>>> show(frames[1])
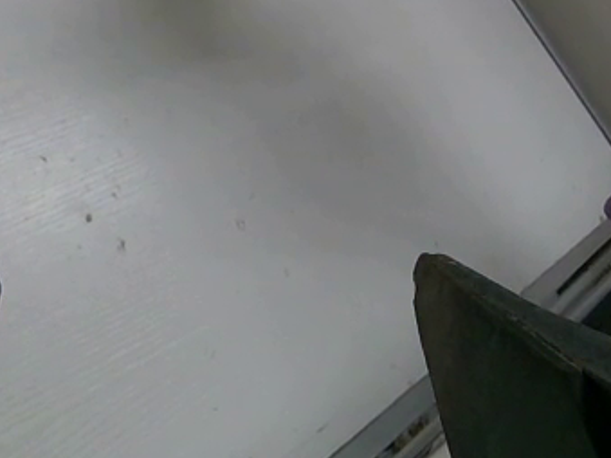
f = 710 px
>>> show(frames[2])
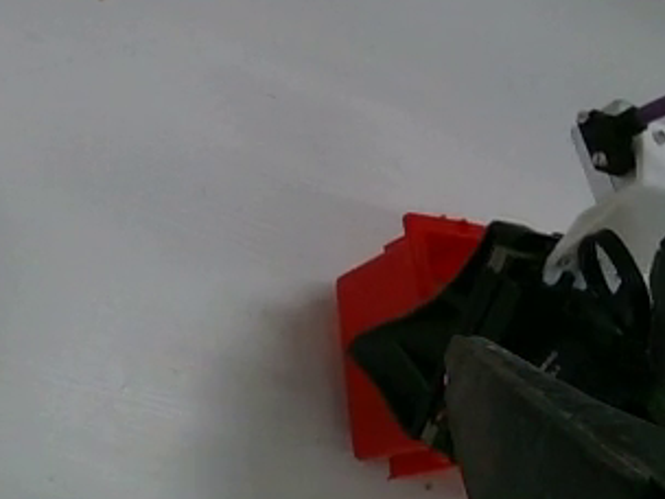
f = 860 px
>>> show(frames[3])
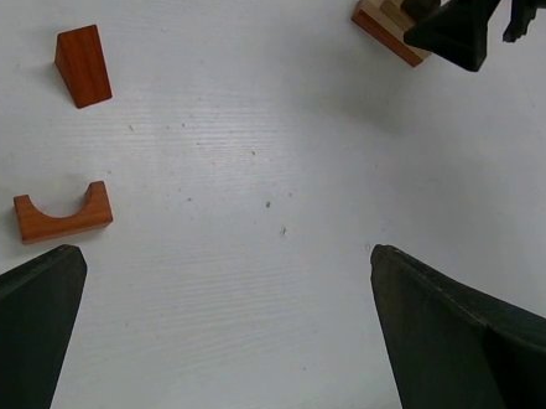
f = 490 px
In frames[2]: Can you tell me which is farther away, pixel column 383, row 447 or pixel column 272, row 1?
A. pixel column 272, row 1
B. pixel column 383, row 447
A
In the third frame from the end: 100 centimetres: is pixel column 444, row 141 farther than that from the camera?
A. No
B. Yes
A
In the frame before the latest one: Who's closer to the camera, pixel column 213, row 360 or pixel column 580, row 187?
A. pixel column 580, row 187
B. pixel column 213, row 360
B
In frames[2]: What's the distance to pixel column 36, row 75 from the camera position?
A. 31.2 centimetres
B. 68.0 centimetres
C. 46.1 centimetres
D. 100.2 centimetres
C
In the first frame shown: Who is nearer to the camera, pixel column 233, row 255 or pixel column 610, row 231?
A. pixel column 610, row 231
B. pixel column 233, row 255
B
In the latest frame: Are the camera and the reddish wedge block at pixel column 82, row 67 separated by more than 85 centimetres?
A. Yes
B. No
B
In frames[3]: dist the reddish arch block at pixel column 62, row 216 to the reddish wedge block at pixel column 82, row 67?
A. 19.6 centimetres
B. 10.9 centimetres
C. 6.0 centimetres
B
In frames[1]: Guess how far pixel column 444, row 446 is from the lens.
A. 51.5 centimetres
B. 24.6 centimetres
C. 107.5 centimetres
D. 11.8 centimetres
A
